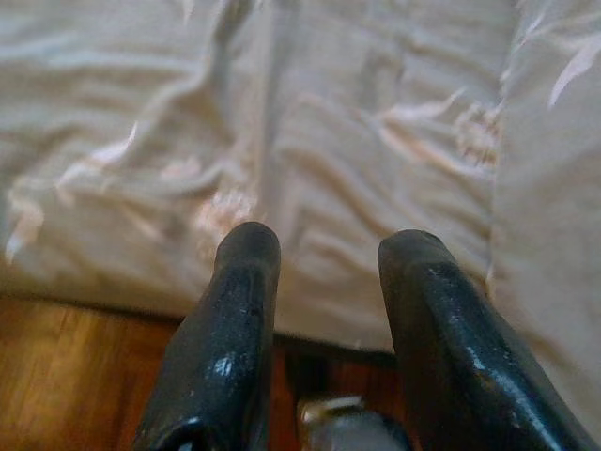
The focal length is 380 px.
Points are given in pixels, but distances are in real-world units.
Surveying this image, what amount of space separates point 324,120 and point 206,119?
94 mm

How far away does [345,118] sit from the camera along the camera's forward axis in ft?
1.001

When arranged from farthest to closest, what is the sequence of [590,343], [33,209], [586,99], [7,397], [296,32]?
[7,397]
[296,32]
[33,209]
[586,99]
[590,343]

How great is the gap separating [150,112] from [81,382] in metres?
0.571

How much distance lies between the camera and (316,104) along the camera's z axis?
12.02 inches

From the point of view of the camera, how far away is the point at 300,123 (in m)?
0.300

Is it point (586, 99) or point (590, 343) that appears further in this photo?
point (586, 99)

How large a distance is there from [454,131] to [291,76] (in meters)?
0.141

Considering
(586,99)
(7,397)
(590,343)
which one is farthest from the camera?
(7,397)

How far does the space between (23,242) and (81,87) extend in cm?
12.9

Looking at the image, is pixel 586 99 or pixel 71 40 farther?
pixel 71 40

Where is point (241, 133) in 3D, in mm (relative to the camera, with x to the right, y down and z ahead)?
(-47, -72, 298)

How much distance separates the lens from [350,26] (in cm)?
32.7

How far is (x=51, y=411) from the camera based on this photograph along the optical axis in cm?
64.1

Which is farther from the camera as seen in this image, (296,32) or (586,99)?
(296,32)

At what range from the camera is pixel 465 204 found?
0.292 metres

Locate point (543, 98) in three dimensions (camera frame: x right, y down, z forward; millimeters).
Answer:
(179, -93, 273)

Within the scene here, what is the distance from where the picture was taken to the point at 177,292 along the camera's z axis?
0.299 meters

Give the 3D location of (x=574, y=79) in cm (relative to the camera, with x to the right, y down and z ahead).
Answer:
(18.9, -10.1, 25.6)

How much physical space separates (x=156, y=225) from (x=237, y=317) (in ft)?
0.815

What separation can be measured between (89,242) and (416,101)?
0.284 meters

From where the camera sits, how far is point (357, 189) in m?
0.293

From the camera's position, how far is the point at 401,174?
0.981ft
